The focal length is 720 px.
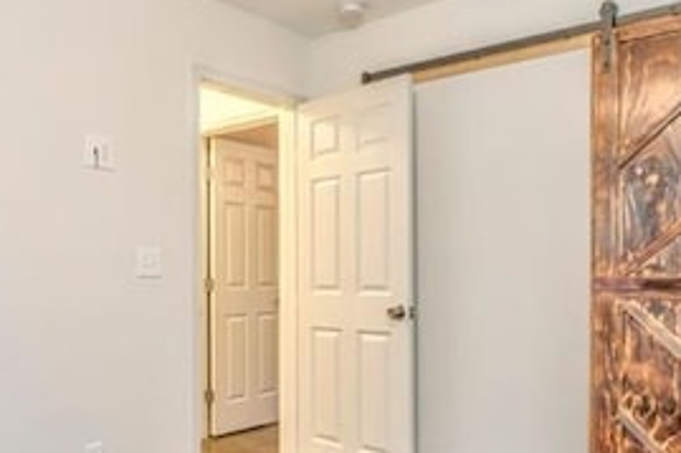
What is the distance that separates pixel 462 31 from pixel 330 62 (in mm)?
783

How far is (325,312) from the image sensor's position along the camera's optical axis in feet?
12.1

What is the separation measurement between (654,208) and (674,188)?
0.10 m

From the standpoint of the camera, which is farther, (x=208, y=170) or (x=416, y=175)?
(x=208, y=170)

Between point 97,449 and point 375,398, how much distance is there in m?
1.31

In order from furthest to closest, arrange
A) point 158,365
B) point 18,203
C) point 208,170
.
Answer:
1. point 208,170
2. point 158,365
3. point 18,203

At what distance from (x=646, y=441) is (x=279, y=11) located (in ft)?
8.23

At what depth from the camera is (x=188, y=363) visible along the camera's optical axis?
3227 millimetres

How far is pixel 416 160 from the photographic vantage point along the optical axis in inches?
141

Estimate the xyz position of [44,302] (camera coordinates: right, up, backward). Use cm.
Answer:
(-114, -29, -265)

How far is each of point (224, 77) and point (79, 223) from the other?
110 cm

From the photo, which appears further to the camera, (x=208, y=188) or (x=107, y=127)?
(x=208, y=188)

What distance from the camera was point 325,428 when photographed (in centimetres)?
367

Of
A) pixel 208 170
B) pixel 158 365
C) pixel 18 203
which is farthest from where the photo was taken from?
pixel 208 170

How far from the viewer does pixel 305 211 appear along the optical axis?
12.5ft

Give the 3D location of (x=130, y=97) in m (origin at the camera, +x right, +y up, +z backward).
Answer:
(-0.90, 0.55, -3.01)

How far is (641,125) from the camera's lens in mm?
2938

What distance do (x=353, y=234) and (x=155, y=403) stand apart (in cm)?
123

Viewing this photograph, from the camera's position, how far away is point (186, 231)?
3236 millimetres

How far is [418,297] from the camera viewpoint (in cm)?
355

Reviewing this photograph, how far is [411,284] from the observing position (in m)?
3.36

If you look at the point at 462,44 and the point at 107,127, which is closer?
the point at 107,127

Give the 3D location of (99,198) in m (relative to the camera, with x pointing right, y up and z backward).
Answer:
(-0.99, 0.11, -2.87)
